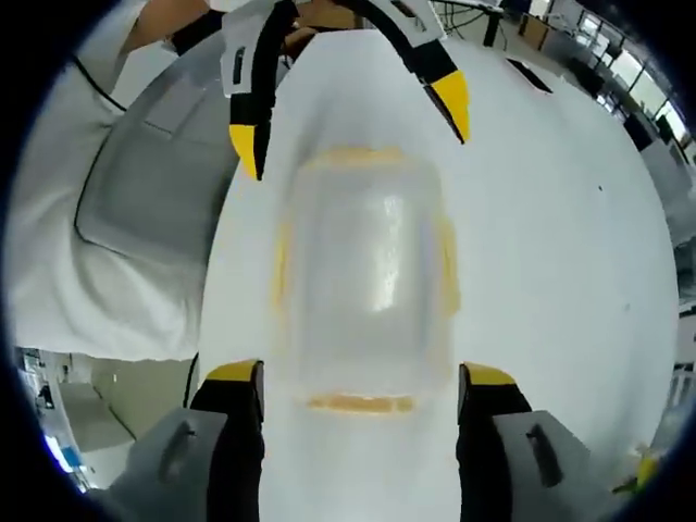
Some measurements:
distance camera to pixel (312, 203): 232 mm
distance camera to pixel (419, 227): 216 mm
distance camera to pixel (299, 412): 181 mm
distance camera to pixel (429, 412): 172 mm
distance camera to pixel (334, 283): 209 mm
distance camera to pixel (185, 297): 205 mm
